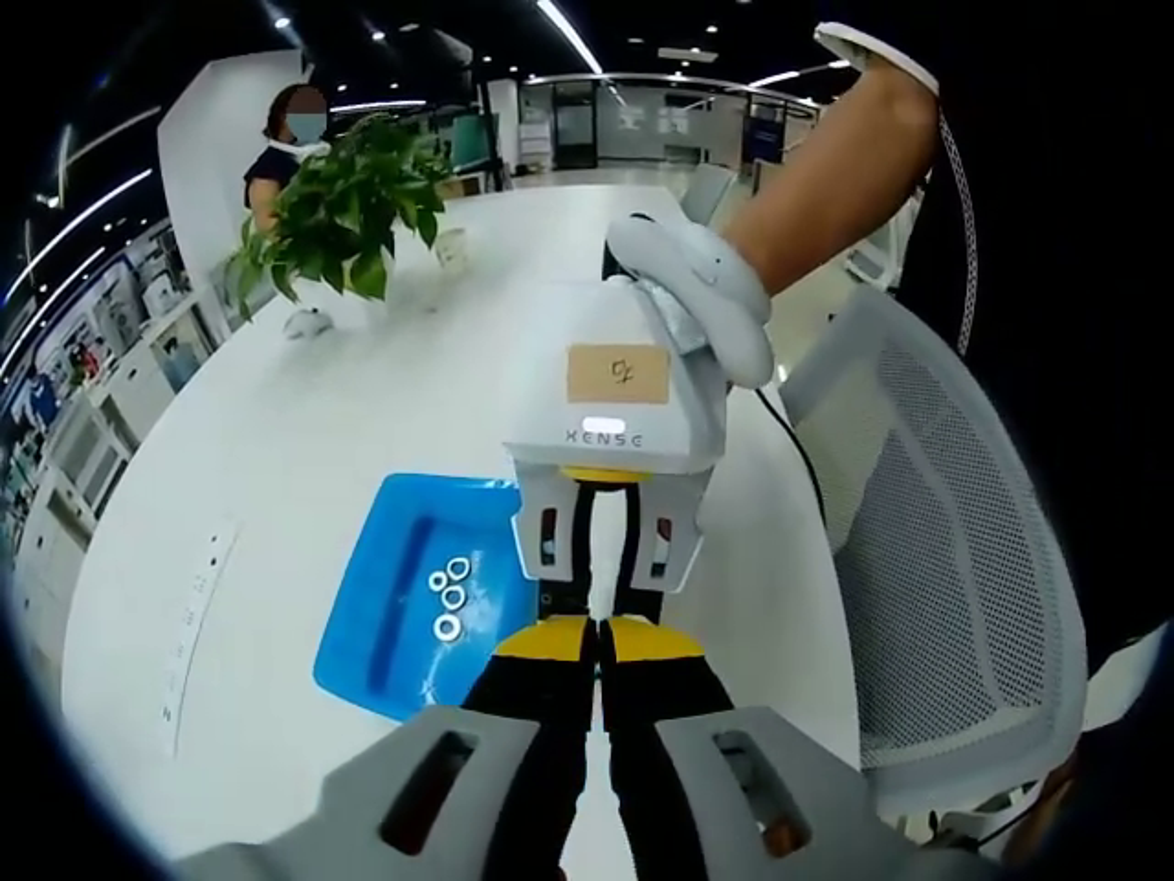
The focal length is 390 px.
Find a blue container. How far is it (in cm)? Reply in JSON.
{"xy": [393, 661], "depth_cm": 21.0}
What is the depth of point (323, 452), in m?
0.35
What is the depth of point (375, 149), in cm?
38.4
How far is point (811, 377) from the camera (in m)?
0.36
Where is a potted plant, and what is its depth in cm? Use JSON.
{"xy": [340, 206], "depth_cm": 34.3}
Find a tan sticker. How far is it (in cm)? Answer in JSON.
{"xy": [606, 375], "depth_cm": 9.8}
